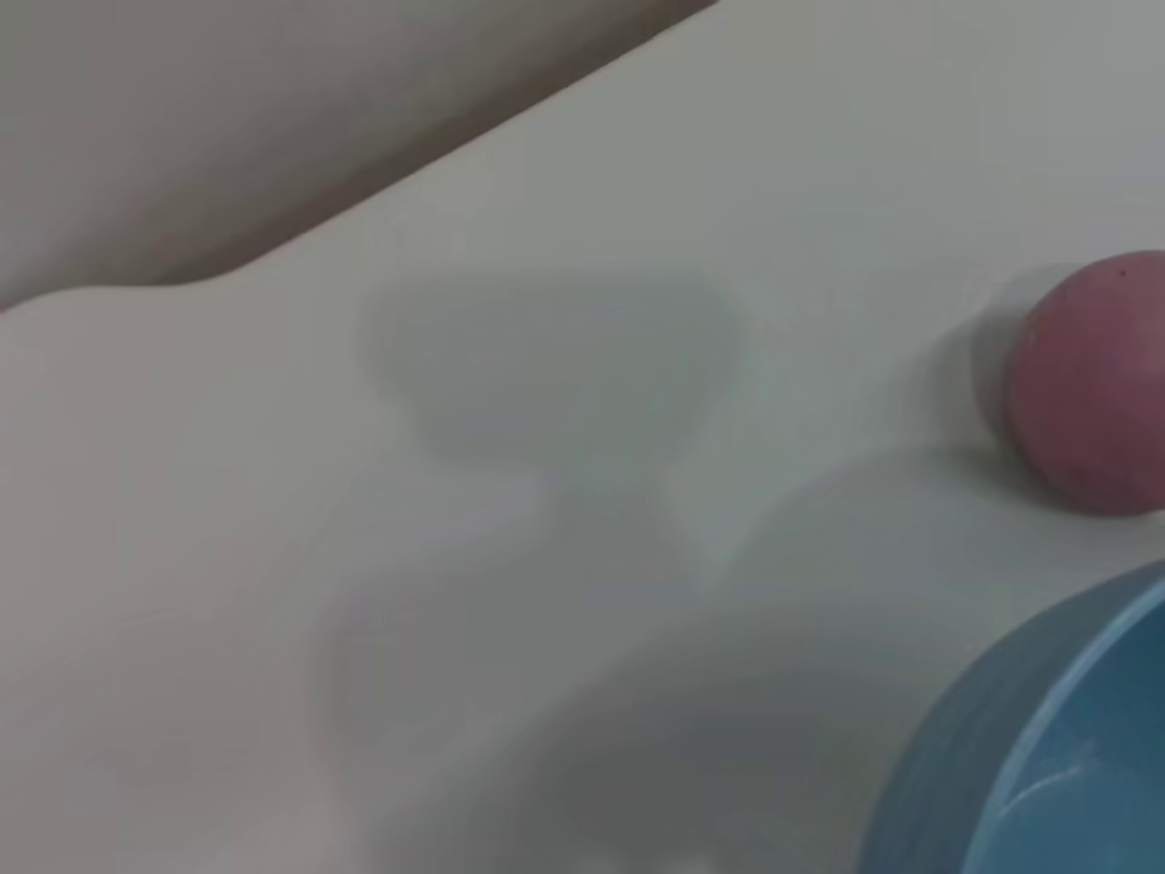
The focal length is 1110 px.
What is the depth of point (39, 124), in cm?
27.5
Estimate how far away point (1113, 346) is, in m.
0.255
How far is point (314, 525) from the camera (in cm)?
29.7
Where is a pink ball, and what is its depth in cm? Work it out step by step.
Pixel: (1085, 374)
Edges: (1085, 268), (1085, 507)
Size in pixels = 507 − 268 = 239 px
True size ≈ 5.8 cm
Depth = focal length × true size ÷ size in pixels = 1110 × 5.8 ÷ 239 = 26.9 cm
